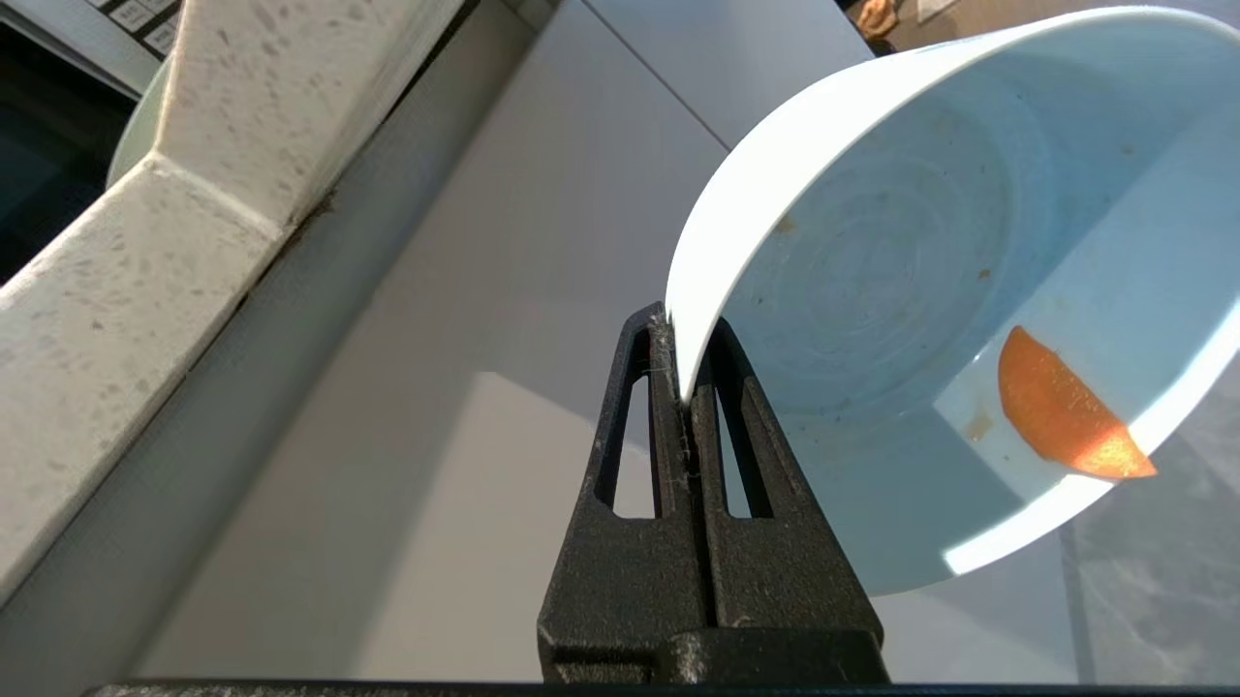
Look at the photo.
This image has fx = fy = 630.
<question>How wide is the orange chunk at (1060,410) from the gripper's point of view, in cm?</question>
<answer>2.0 cm</answer>
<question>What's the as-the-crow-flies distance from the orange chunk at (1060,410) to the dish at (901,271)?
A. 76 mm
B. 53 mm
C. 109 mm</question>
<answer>B</answer>
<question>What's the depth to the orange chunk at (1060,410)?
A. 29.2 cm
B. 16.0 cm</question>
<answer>B</answer>
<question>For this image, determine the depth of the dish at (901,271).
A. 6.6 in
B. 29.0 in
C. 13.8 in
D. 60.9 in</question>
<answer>A</answer>
